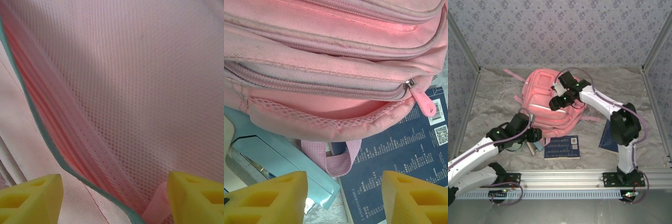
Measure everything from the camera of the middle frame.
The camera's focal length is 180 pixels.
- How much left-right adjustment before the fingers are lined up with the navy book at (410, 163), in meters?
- I'd say 0.09 m right.
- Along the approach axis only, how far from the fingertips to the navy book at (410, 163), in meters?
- Around 0.12 m forward.
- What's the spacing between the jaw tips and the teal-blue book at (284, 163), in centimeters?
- approx 8 cm
